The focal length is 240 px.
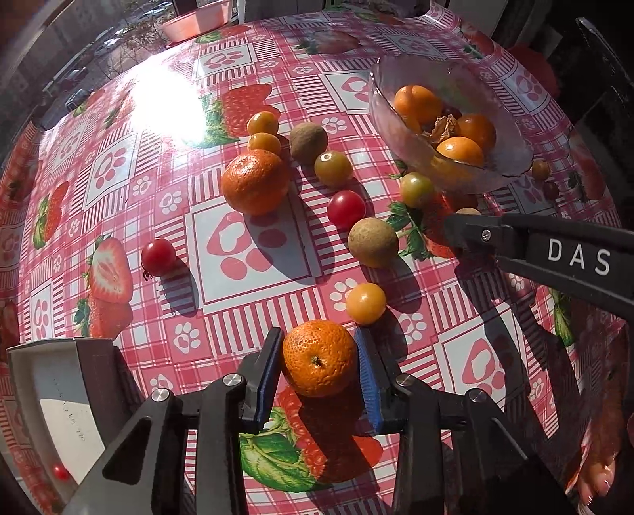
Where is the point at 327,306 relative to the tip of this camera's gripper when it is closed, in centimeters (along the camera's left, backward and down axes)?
(-0.4, -0.1, -1.5)

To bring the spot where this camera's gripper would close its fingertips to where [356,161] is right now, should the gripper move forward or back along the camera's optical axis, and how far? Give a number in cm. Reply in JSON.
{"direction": "forward", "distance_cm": 2.2}

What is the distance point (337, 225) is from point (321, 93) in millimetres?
132

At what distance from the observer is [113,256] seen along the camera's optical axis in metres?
0.13

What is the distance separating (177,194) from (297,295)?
11.1 cm

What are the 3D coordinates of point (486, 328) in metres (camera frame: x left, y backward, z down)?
(-0.108, -0.129, 0.037)

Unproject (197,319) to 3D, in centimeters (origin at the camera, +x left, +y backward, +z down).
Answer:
(7.1, -12.8, 2.8)

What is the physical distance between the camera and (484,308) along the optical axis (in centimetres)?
13.2

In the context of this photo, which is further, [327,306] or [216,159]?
[216,159]

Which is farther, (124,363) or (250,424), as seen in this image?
(124,363)

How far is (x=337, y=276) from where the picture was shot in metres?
0.14

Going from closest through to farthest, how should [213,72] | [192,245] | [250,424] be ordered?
[250,424]
[192,245]
[213,72]

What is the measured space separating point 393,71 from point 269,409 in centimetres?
21.6

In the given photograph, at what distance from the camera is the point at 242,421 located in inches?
2.44

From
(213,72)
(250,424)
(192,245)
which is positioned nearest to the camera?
(250,424)

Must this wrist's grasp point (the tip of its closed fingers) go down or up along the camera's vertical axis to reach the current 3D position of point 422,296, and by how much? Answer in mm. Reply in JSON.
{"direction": "up", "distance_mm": 20}

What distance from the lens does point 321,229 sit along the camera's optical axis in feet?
0.47

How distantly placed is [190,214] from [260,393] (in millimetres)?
123

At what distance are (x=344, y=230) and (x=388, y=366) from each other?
8.3cm

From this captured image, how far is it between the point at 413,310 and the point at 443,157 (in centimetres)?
8.7

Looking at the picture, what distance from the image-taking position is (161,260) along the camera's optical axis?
119 mm

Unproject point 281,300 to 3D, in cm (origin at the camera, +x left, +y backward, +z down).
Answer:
(2.1, -13.2, 1.6)

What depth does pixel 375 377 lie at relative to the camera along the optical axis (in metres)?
0.08

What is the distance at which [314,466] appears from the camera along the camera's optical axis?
0.11 metres

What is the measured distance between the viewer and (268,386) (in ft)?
0.26

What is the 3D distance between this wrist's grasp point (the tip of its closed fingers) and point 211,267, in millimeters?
73

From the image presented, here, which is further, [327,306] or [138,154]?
[138,154]
